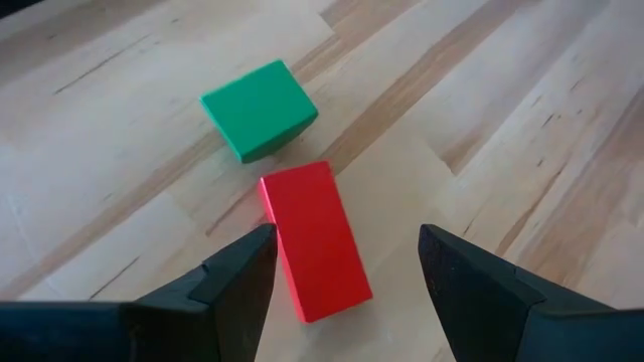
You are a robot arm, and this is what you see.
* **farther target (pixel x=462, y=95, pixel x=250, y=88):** pixel x=462, y=95
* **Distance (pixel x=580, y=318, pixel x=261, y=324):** 6.9 centimetres
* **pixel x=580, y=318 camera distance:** 5.0 centimetres
